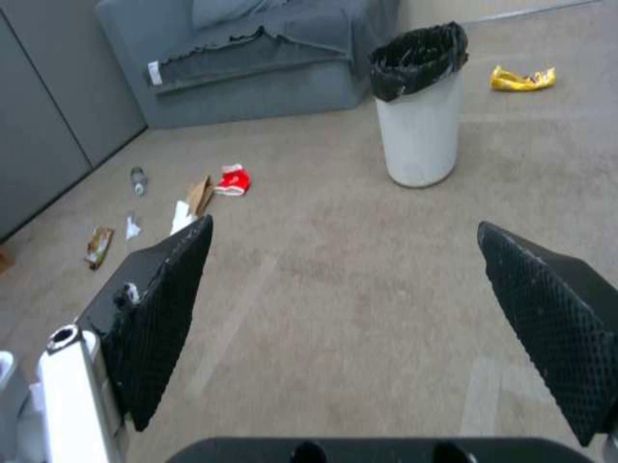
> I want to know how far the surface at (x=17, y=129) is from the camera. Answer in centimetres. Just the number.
153.7
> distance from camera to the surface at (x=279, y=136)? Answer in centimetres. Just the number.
138.4
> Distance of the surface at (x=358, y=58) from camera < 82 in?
Yes
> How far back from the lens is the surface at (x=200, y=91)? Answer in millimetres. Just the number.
1654
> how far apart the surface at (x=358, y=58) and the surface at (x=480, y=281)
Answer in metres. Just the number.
0.854
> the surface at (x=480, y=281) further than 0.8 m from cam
No
